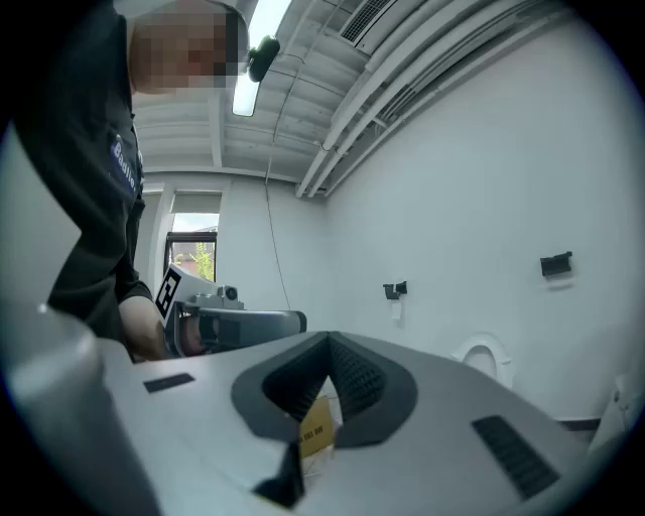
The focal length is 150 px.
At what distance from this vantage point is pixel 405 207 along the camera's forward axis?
4.019ft

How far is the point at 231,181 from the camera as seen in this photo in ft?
6.38

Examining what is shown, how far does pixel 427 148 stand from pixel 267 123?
5.730 ft

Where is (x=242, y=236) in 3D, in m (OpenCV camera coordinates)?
(-1.101, -0.263, 1.846)

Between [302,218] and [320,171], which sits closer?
[320,171]

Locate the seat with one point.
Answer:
(486, 358)

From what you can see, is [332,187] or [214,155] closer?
[214,155]

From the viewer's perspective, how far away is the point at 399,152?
1.22 m

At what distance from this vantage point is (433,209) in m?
1.00

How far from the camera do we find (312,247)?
2.23m

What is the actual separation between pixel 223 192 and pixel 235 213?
39.4cm

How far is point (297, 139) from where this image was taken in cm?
167.8

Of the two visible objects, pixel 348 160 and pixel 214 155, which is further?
pixel 348 160

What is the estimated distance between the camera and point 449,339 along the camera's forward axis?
841 mm

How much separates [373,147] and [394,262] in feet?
4.18

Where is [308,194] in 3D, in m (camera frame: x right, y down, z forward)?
(-0.268, -0.993, 2.305)

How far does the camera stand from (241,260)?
177.3cm

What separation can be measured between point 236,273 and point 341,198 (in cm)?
174.9
